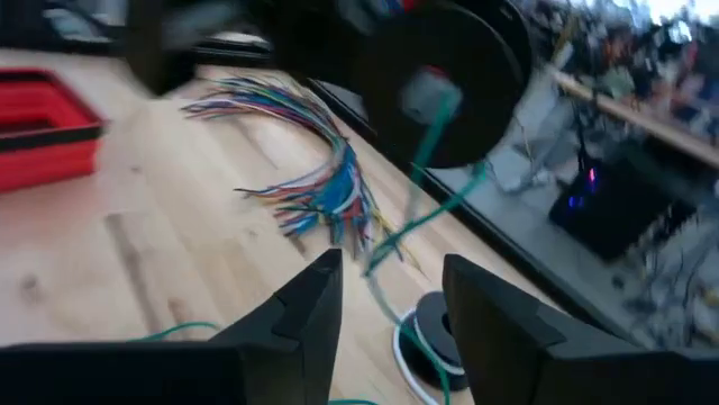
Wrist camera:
Prompt: From the wrist camera view, how far is the small black spool at (x=430, y=313) from the fingertips (centimeters)?
Response: About 18.6cm

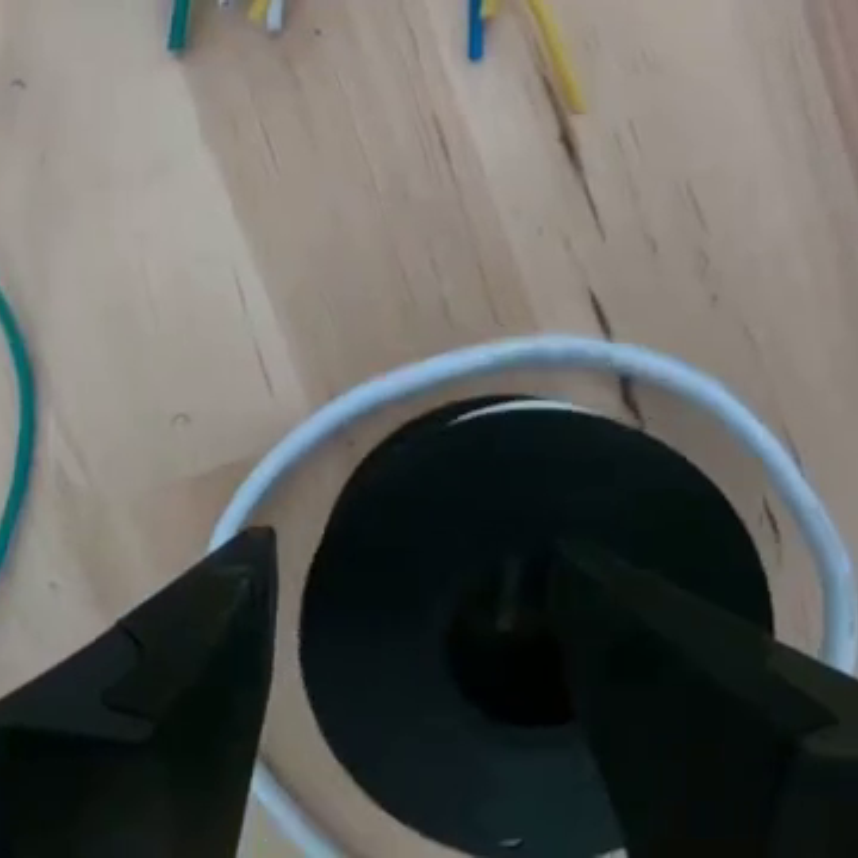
Prompt: From the wrist camera view, how far is the small black spool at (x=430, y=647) from the fingertips (centimeters)?
Response: About 1.7cm

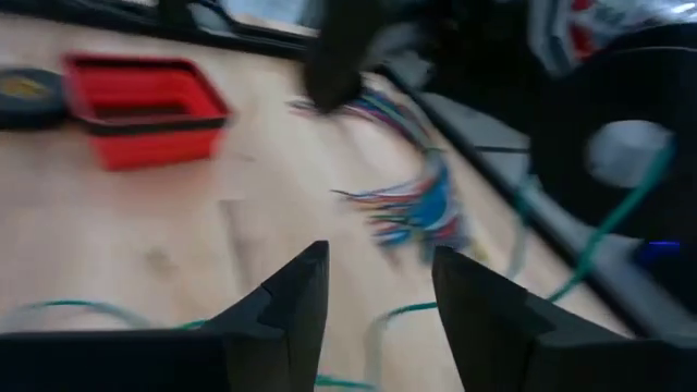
Prompt: From the wrist camera view, how far is the small black spool at (x=635, y=85) from the fingertips (centimeters)?
Response: About 9.6cm

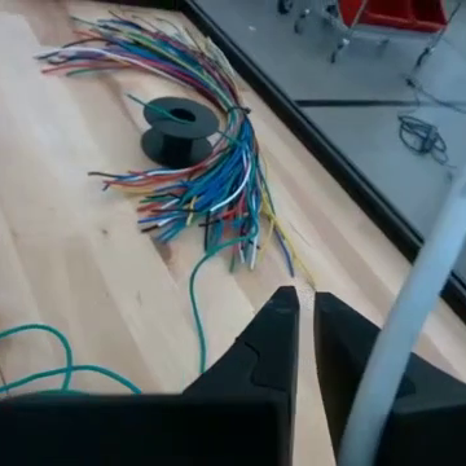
Prompt: From the wrist camera view, how far is the small black spool from the fingertips (centimeters)?
Response: About 29.5cm

